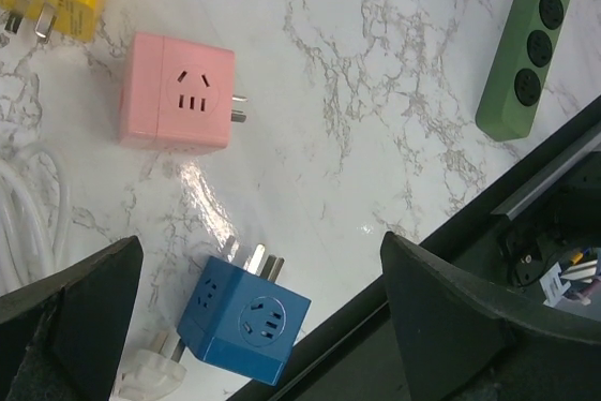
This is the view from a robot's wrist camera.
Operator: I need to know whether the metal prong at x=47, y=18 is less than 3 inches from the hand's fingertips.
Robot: no
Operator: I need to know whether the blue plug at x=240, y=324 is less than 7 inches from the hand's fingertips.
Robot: yes
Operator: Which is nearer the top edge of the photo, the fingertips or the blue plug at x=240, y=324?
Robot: the fingertips
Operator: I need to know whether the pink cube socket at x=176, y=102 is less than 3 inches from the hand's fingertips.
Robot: no
